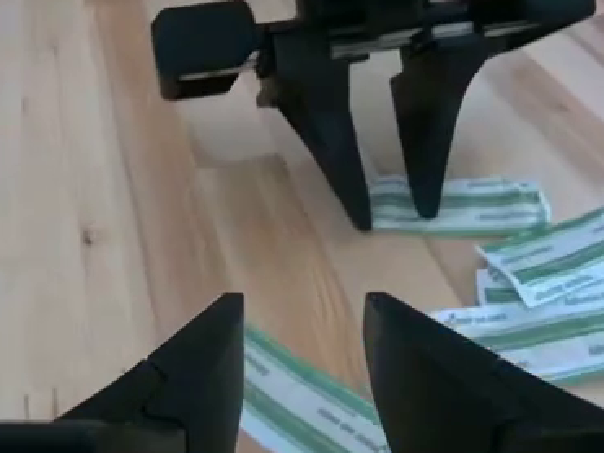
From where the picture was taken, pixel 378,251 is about 9.3 in away.
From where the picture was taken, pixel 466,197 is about 10.1 in away.
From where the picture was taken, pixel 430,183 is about 9.5 in away.
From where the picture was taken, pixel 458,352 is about 3.1 in away.
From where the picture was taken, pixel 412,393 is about 3.3 in away.
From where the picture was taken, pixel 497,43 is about 9.1 in away.
